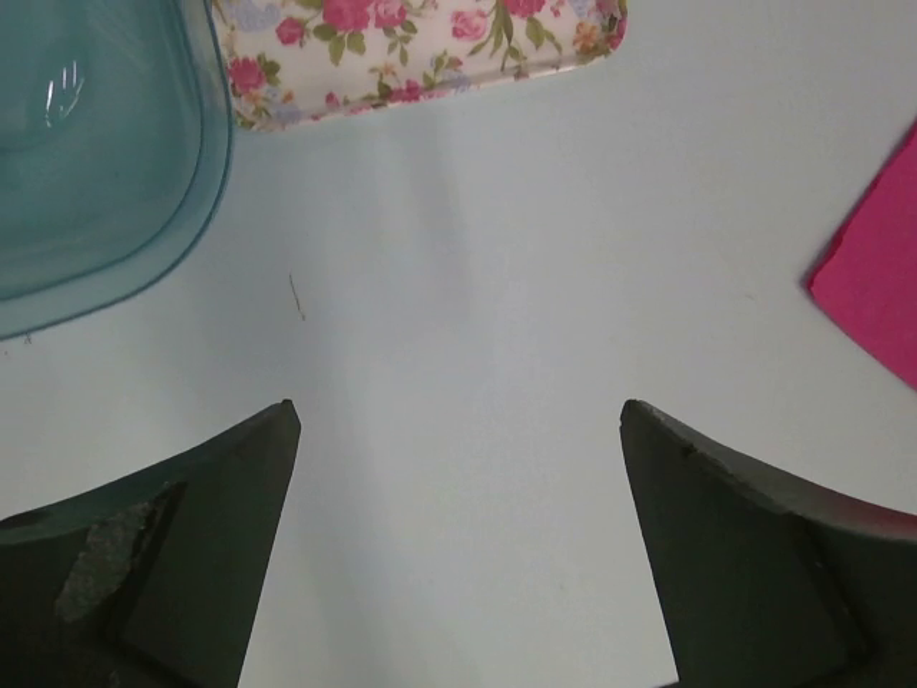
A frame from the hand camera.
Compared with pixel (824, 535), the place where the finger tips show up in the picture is higher.
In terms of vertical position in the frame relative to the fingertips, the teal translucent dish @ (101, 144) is further up.
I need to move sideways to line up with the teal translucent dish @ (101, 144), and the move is 17.9 cm left.
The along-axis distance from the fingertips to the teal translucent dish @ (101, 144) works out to 17.5 cm.
